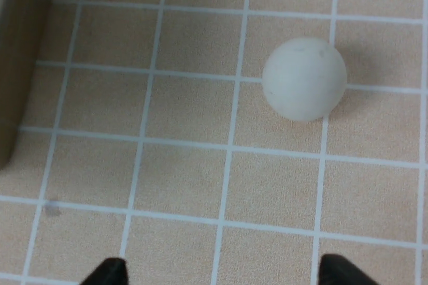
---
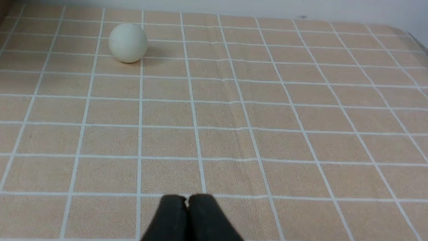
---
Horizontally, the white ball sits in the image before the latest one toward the right.
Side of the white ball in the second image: left.
